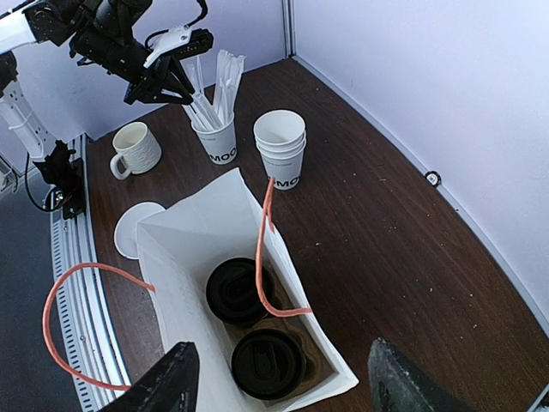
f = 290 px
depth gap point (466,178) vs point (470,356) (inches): 5.3
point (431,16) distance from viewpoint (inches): 15.6
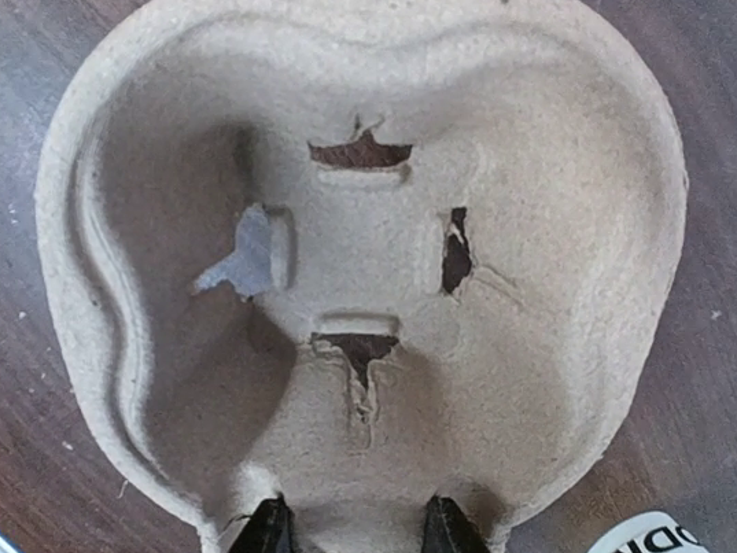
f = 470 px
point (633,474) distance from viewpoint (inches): 7.3
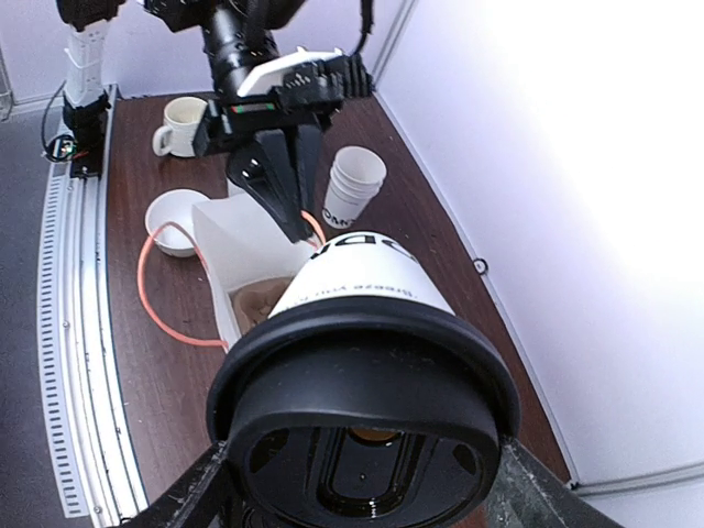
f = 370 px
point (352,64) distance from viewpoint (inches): 6.8
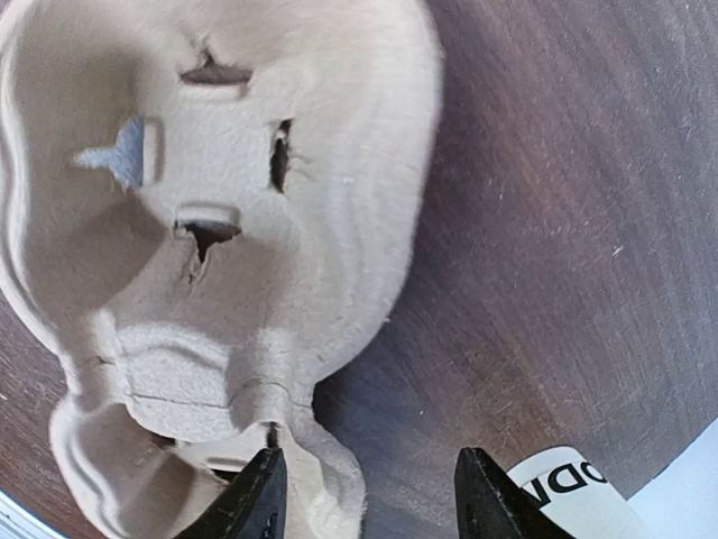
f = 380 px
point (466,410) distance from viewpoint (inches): 6.0
